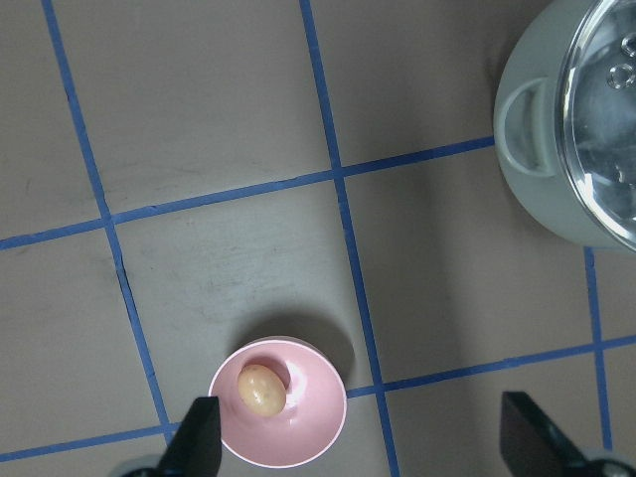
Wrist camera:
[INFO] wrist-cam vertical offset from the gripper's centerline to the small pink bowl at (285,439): Down by 18.5 cm
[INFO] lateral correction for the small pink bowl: Left
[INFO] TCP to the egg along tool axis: 29.0 cm
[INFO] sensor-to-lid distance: 32.1 cm
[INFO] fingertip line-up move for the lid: Right by 18.5 cm, up by 18.4 cm
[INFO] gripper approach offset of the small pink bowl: 30.5 cm
